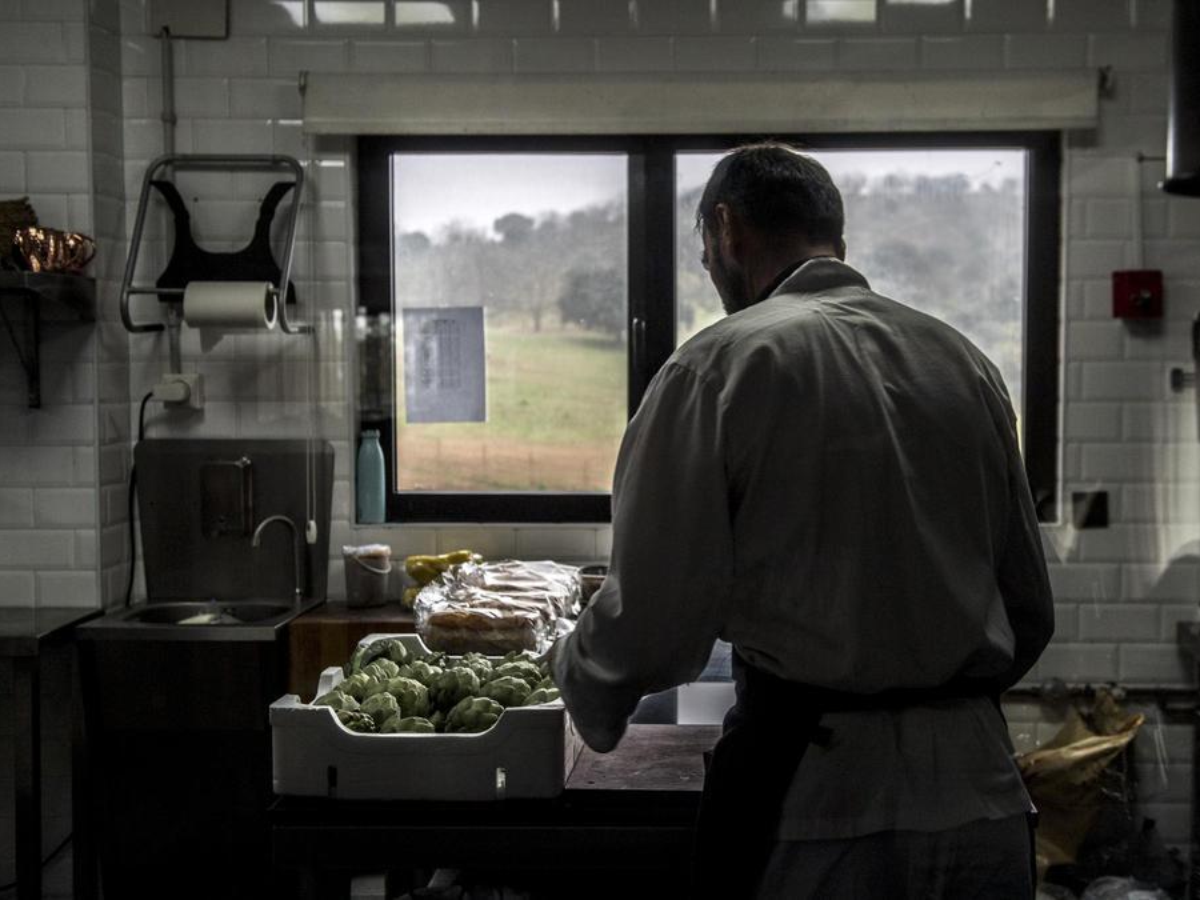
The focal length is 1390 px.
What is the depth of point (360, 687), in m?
2.189
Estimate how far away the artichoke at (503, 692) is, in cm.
215.8
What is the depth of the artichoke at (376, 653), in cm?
244.7
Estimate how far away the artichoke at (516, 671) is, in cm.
228.5
